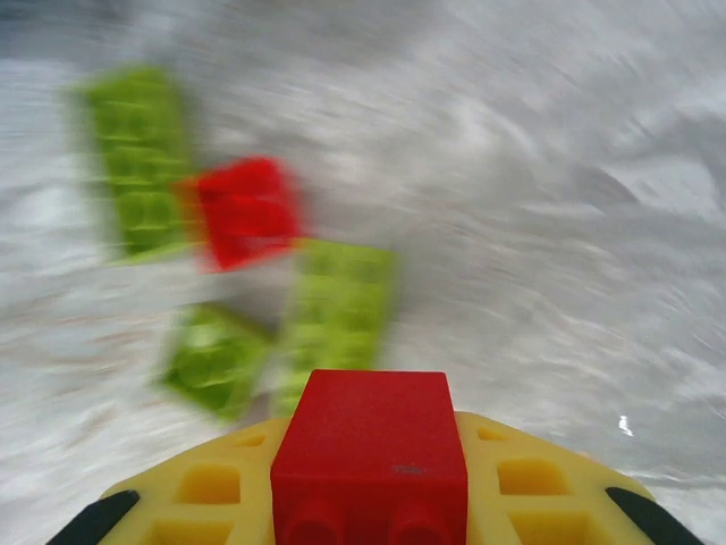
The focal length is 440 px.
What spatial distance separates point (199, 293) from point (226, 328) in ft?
0.106

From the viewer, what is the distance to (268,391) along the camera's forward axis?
16.9 centimetres

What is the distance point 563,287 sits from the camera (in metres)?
0.154

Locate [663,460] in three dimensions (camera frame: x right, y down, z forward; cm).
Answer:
(10.4, 6.5, 15.2)

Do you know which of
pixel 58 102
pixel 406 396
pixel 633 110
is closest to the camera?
pixel 406 396

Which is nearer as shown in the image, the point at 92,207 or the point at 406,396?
the point at 406,396

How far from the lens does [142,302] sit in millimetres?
175

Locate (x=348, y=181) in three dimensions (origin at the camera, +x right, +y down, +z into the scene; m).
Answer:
(-0.006, -0.034, 0.162)

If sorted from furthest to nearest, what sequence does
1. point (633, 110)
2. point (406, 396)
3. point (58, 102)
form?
point (58, 102) > point (633, 110) > point (406, 396)

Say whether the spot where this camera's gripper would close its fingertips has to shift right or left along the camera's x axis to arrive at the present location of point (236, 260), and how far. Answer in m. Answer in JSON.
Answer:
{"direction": "left", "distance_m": 0.045}

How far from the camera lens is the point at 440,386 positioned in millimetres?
83

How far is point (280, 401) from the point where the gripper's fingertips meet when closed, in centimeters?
6.4

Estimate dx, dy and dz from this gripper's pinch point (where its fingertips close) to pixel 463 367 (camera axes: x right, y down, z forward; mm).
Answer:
(35, -1, 66)

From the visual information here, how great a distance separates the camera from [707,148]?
14.6 centimetres

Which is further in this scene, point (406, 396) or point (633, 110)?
point (633, 110)

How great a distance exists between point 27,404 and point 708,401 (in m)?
0.262

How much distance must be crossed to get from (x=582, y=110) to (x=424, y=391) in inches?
4.80

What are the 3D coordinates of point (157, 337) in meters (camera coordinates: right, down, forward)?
(-0.083, 0.026, 0.175)

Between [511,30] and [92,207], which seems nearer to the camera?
[511,30]

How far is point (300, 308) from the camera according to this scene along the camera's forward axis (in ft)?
0.482

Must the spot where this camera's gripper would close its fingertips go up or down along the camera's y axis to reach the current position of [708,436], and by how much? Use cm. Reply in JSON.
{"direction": "down", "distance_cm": 2.0}

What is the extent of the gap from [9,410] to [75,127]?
4.79 inches

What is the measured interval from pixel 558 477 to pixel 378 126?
12.9cm

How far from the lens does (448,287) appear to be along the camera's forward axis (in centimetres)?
15.9

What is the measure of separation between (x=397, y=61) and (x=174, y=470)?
0.145 metres

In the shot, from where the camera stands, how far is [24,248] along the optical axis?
18.1 cm

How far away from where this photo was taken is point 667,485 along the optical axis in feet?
0.499
